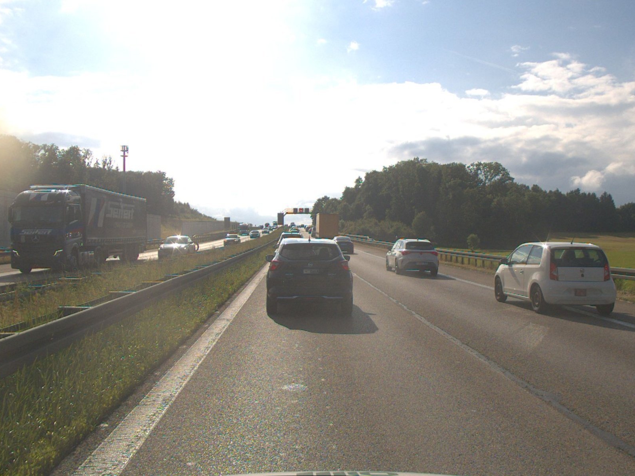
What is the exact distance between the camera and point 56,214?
3204 cm

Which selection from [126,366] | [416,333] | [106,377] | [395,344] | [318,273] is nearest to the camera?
[106,377]

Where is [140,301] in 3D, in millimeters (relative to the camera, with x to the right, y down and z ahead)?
(-2558, 879, 9248)

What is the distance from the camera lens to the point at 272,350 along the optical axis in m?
8.74

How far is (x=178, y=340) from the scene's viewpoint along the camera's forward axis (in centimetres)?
891

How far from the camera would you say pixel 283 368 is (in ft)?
24.6

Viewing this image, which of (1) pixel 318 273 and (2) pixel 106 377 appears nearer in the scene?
(2) pixel 106 377

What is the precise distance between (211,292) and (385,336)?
465 cm

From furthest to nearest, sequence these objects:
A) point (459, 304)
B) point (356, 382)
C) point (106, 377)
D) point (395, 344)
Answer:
point (459, 304) > point (395, 344) > point (356, 382) > point (106, 377)

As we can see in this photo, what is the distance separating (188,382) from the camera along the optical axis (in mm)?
6996

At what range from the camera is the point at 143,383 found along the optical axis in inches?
266

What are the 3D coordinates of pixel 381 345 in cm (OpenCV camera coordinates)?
(92, 147, 925)

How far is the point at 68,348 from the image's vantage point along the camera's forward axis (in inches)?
244

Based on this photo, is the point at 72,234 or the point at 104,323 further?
the point at 72,234

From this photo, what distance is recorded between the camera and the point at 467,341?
9.83m

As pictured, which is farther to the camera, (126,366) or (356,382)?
(356,382)

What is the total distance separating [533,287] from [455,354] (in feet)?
20.3

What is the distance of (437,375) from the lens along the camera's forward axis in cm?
724

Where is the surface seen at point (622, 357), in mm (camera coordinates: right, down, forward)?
(4023, 1510, 8501)

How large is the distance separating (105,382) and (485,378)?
156 inches

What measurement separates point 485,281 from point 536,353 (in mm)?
15178

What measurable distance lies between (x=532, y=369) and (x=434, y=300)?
8.49 m

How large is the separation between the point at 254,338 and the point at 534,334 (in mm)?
4546
